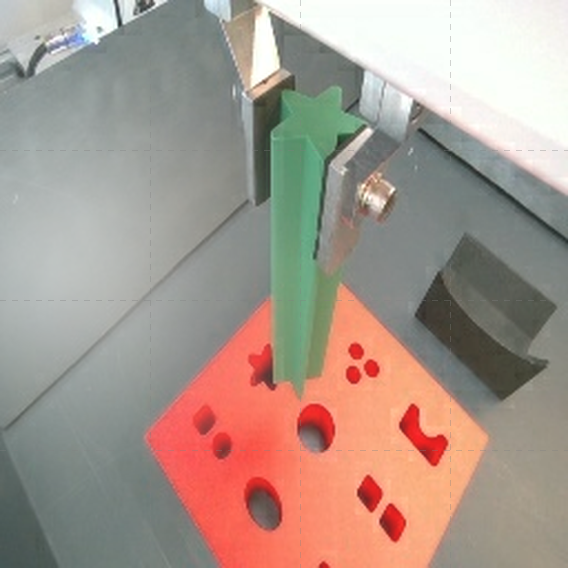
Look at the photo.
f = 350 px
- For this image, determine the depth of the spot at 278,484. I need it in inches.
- Approximately 12.0 inches.
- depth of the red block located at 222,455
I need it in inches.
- Approximately 13.5 inches.
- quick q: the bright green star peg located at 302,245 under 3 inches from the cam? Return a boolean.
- False
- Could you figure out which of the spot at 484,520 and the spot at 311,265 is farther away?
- The spot at 484,520.
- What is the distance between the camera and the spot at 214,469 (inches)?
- Approximately 12.2 inches.
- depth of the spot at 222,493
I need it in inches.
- Approximately 11.8 inches.
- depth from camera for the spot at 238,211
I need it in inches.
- Approximately 19.5 inches.
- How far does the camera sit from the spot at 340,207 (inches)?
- Approximately 4.7 inches.
